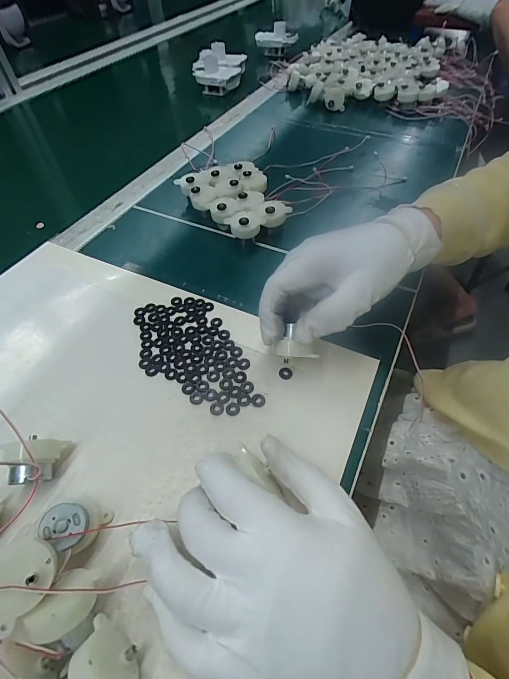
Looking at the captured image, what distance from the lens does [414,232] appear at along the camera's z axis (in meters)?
0.260

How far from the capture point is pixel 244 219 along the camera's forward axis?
357 millimetres

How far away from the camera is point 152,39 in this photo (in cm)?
88.4

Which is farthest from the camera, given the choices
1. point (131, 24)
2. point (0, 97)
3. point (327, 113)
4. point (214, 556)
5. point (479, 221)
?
point (131, 24)

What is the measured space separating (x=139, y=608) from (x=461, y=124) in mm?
715

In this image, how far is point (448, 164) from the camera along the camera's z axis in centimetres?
48.5

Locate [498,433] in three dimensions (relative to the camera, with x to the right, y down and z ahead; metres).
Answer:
(0.158, 0.061, 0.221)

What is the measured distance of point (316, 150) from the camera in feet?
1.629

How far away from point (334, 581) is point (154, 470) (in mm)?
133

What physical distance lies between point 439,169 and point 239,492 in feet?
1.684

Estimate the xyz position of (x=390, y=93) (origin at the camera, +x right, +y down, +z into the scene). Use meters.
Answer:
(0.230, -0.416, 0.578)

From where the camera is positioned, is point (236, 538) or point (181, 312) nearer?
point (236, 538)

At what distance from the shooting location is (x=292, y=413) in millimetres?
260

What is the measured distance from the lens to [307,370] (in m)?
0.283

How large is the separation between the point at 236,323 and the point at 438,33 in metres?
0.890

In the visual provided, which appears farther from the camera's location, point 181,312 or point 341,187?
point 341,187

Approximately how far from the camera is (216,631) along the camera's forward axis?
16.1 centimetres

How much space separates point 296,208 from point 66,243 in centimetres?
26.8

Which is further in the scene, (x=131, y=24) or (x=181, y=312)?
(x=131, y=24)

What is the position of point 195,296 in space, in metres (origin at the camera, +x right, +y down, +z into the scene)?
(-0.057, -0.042, 0.334)

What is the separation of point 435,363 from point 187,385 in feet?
3.772

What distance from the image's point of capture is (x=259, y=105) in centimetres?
61.6

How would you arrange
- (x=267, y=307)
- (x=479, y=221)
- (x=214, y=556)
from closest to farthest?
(x=214, y=556), (x=267, y=307), (x=479, y=221)
